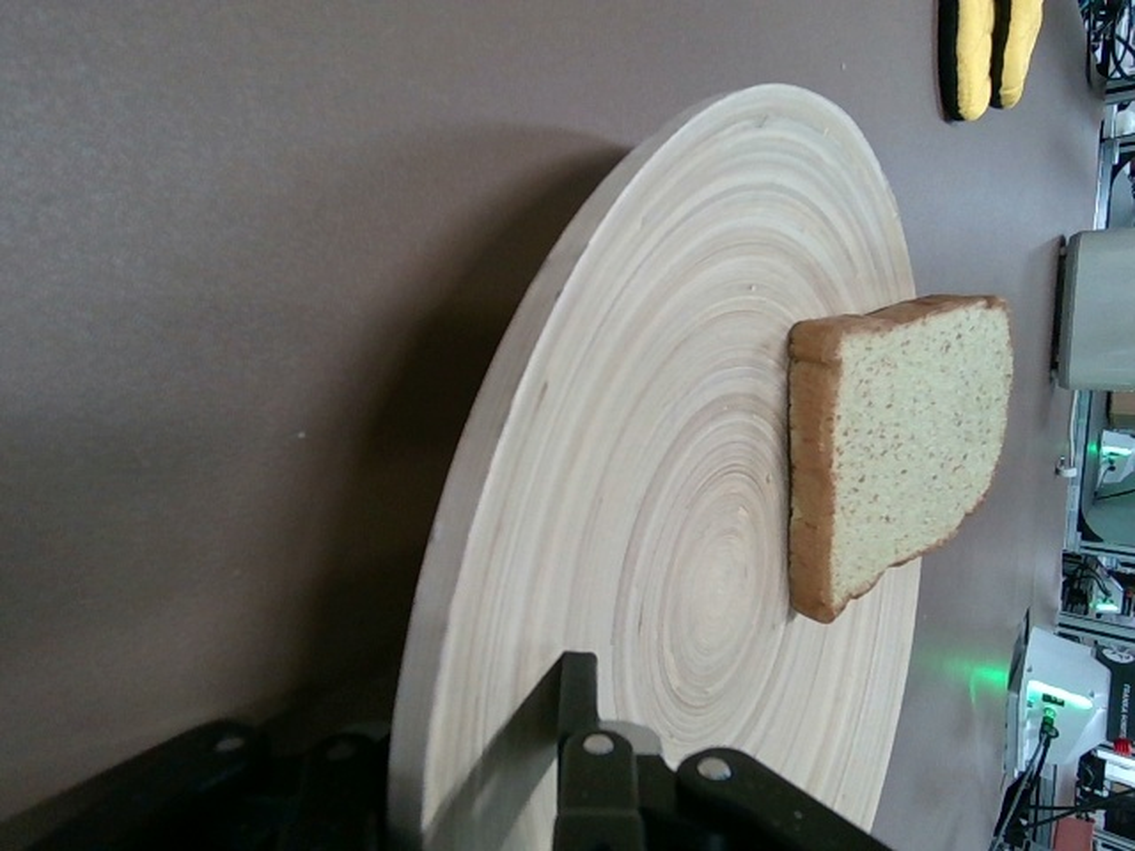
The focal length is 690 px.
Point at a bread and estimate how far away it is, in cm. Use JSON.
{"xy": [900, 389], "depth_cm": 25.9}
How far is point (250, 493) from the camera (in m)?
0.12
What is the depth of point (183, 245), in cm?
10.7
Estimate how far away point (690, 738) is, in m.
0.22
